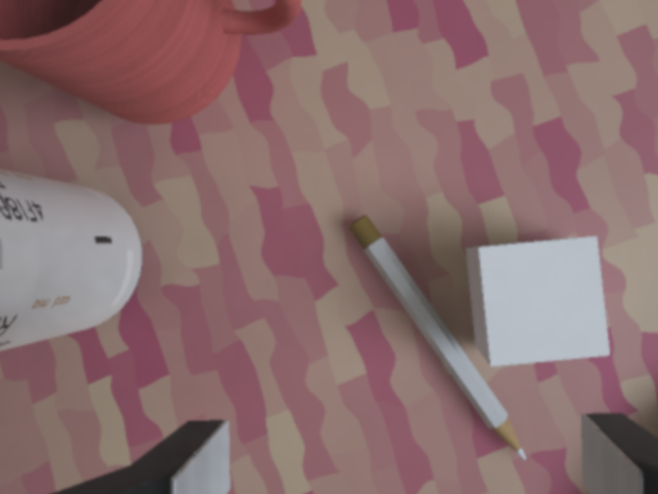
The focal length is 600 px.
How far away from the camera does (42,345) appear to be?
0.962ft

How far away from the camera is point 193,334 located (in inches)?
11.23

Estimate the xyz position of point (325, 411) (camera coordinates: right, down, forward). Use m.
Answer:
(-0.001, 0.074, 0.278)

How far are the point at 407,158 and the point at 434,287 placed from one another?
6.0 cm

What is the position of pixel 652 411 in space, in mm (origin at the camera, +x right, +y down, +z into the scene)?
(146, 74, 261)

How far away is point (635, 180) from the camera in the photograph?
0.26 meters

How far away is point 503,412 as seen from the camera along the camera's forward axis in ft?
0.86

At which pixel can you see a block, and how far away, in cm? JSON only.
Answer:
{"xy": [538, 300], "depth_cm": 22.3}

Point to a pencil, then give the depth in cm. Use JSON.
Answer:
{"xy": [434, 330], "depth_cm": 26.3}

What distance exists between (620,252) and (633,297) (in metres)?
0.02

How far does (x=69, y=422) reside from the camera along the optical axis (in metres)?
0.29

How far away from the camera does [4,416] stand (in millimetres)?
295

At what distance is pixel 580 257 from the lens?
0.726 feet

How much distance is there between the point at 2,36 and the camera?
0.23 m
